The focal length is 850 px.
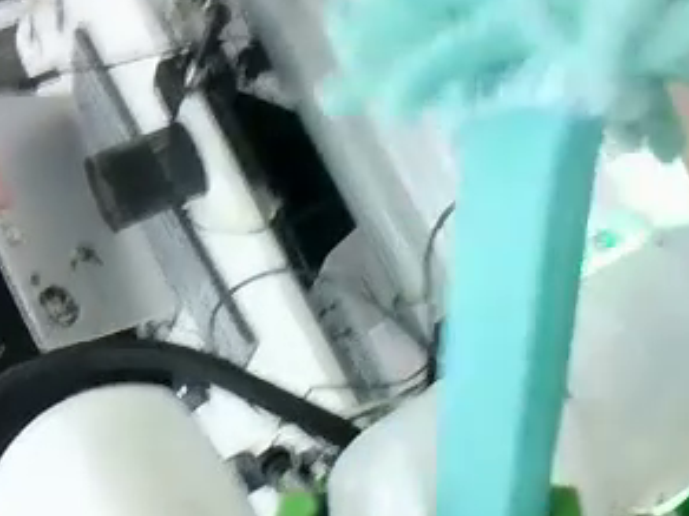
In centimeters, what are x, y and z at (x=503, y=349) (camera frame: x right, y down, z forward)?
(2.3, 1.3, 11.9)

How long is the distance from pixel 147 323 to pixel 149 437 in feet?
2.533

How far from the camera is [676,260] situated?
1.481 feet

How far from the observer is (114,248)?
107.4 centimetres

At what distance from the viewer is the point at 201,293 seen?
37.41 inches

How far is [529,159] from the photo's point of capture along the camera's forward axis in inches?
4.51

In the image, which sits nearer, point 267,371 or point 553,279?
point 553,279

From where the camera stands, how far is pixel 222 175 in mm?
811

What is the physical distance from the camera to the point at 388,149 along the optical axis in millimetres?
737

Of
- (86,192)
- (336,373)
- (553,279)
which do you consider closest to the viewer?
(553,279)

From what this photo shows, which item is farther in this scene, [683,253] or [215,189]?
[215,189]

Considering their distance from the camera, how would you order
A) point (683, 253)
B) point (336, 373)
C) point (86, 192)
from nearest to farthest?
point (683, 253) < point (336, 373) < point (86, 192)

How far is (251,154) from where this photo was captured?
0.822 meters

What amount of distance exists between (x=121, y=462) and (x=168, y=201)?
539 mm

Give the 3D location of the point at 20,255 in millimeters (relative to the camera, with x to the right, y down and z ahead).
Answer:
(-382, -8, 956)

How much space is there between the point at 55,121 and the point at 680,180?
88.4 centimetres

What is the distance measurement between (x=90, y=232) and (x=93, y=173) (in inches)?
10.00

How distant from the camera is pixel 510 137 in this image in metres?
0.116

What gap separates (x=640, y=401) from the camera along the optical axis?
1.313 feet

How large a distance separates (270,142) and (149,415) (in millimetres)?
535

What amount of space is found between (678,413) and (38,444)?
0.309 metres

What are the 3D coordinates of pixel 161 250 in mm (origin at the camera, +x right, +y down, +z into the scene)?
(-221, -11, 1013)

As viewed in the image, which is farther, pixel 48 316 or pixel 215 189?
pixel 48 316
